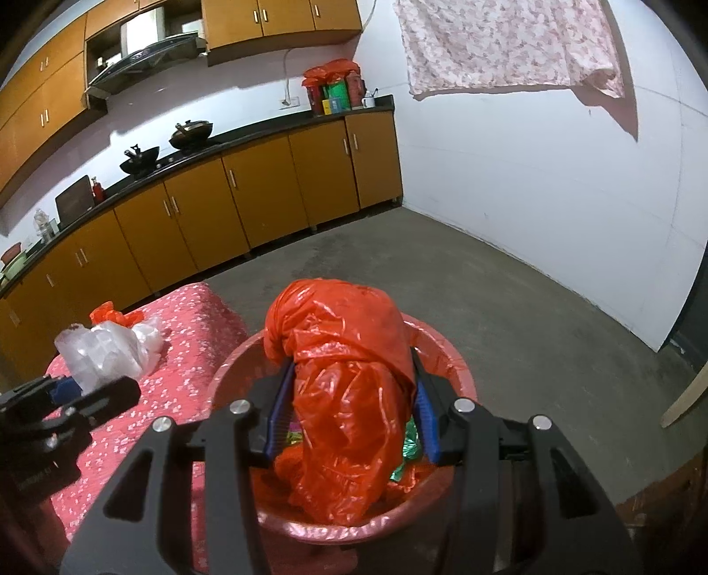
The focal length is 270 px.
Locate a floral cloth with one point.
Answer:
[508,44]

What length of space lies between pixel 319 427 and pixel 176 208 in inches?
66.12

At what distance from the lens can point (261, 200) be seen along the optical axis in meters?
1.536

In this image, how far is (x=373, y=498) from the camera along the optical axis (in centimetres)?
7.3

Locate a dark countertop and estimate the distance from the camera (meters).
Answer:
[221, 146], 1.261 meters

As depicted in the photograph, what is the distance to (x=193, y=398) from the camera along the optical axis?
256 millimetres

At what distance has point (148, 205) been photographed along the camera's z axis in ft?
3.957

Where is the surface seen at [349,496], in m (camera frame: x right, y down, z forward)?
(-0.001, 0.071, 0.073)

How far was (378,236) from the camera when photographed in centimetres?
164.3

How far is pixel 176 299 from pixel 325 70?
2009 mm

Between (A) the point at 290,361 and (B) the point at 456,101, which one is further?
(B) the point at 456,101

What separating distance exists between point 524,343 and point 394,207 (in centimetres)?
147.2

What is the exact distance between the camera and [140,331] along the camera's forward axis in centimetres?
29.3

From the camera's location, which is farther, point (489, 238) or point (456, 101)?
point (489, 238)

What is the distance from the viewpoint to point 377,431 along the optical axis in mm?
80

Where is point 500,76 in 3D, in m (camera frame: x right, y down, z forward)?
(0.646, -0.929, 0.779)

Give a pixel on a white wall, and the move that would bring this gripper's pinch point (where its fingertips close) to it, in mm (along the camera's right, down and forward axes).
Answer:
[531,186], offset (789, -488, 823)

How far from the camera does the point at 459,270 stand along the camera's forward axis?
1215 mm

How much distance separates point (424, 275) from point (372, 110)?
46.33 inches
